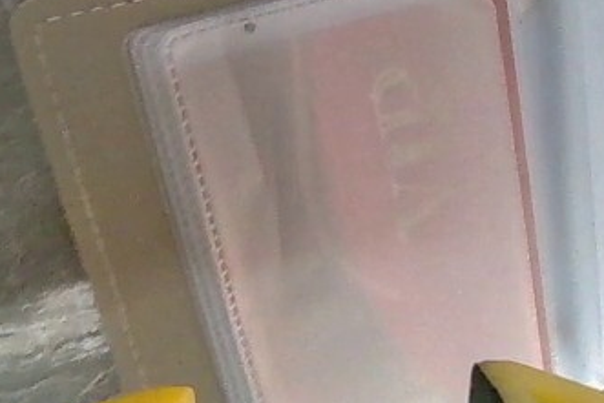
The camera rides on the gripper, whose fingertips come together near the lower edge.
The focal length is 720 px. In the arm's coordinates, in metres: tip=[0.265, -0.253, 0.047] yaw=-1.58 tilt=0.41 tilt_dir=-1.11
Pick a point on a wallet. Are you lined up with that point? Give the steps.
Wallet: at (79, 168)
Where the gripper would land: (260, 285)
Error right in the picture: about -0.027 m
Error up in the picture: about 0.025 m
Picture right, in the arm's axes = (cos(yaw), sin(yaw)) = (cos(-1.58), sin(-1.58)) = (-0.009, -1.000)
Picture up, in the arm's axes = (-sin(yaw), cos(yaw)) = (1.000, -0.009)
Move = error right * picture right + error up * picture up = -0.027 * (-0.009, -1.000) + 0.025 * (1.000, -0.009) = (0.025, 0.027) m
Target = tip + move = (0.265, -0.253) + (0.025, 0.027) = (0.290, -0.226) m
Distance to move = sqrt(0.025^2 + 0.027^2) = 0.037 m
Lined up (within 0.02 m)? 0.037 >= 0.02, so no
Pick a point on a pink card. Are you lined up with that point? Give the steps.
Pink card: at (407, 186)
Where the gripper would land: (260, 285)
Error right in the picture: about 0.028 m
Error up in the picture: about 0.015 m
Picture right, in the arm's axes = (cos(yaw), sin(yaw)) = (cos(-1.58), sin(-1.58)) = (-0.009, -1.000)
Picture up, in the arm's axes = (-sin(yaw), cos(yaw)) = (1.000, -0.009)
Move = error right * picture right + error up * picture up = 0.028 * (-0.009, -1.000) + 0.015 * (1.000, -0.009) = (0.015, -0.028) m
Target = tip + move = (0.265, -0.253) + (0.015, -0.028) = (0.280, -0.281) m
Distance to move = sqrt(0.015^2 + (-0.028)^2) = 0.032 m
Lined up (within 0.02 m)? 0.032 >= 0.02, so no
